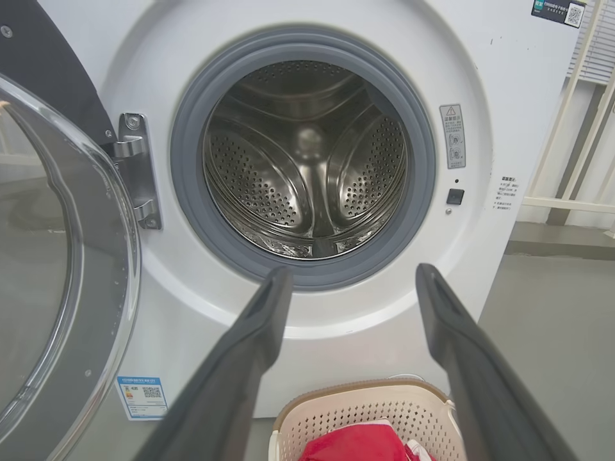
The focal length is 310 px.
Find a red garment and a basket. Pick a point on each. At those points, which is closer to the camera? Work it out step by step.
Red garment: pixel (362, 442), depth ≈ 48.5 cm
Basket: pixel (405, 402), depth ≈ 53.6 cm
Compare the depths: 48.5 < 53.6
Closer: red garment
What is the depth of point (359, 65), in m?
0.33
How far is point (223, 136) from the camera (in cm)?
41.1
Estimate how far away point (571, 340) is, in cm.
100.2
